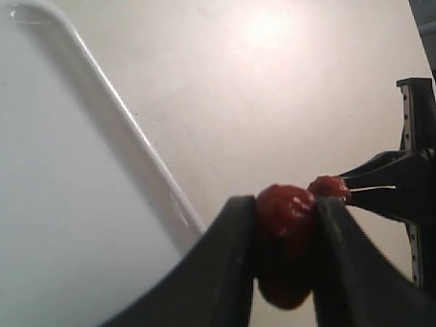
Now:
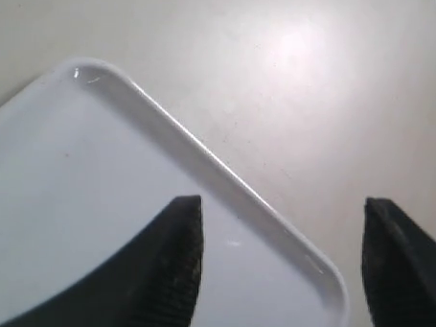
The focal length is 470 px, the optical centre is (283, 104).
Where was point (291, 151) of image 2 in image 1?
[227, 147]
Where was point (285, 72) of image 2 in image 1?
[245, 64]
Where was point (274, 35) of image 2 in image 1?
[246, 23]
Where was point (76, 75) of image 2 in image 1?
[13, 12]
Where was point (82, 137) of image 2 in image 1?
[4, 80]
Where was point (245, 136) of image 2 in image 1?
[184, 120]
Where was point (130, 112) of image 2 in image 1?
[66, 66]
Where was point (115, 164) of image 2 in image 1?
[32, 117]
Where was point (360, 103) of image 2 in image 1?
[311, 114]
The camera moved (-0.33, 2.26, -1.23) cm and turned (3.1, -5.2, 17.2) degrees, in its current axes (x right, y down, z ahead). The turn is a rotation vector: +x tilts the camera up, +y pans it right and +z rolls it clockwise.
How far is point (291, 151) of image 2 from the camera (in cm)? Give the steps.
In image 1: (227, 147)
Lens distortion: small
Corrected for the turn = (227, 147) rotated by (-3.1, 5.2, -17.2) degrees = (288, 180)
Disparity in y = 180 − 151 = 29 px
Pixels from centre = 180 − 104 = 76 px
Depth = (focal length × move down − pixels from centre × move ahead) ÷ disparity = (470 × 2.26 − 76 × (-1.23)) ÷ 29 = (1062.2 − (-93.48)) ÷ 29 = 1155.68 ÷ 29 = 39.9 cm
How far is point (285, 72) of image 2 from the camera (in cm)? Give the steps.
In image 1: (245, 64)
Lens distortion: small
Corrected for the turn = (245, 64) rotated by (-3.1, 5.2, -17.2) degrees = (281, 96)
Disparity in y = 96 − 72 = 24 px
Pixels from centre = 96 − 104 = -8 px
Depth = (focal length × move down − pixels from centre × move ahead) ÷ disparity = (470 × 2.26 − (-8) × (-1.23)) ÷ 24 = (1062.2 − 9.84) ÷ 24 = 1052.36 ÷ 24 = 43.8 cm
